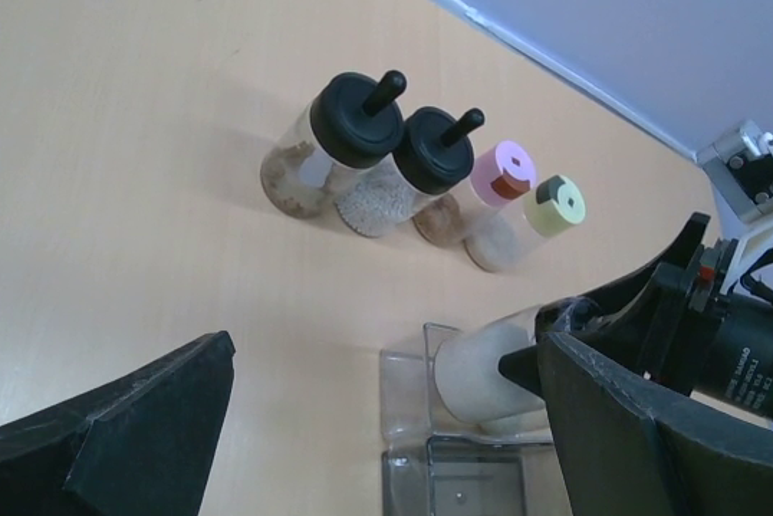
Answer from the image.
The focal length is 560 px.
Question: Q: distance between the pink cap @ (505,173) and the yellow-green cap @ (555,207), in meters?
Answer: Around 0.059 m, point to point.

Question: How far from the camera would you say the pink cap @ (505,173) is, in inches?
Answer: Maybe 17.7 in.

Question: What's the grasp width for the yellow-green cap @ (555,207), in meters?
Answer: About 0.053 m.

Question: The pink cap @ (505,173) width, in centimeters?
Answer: Best guess: 5.5 cm.

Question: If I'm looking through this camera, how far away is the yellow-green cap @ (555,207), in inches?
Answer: Approximately 18.8 in.

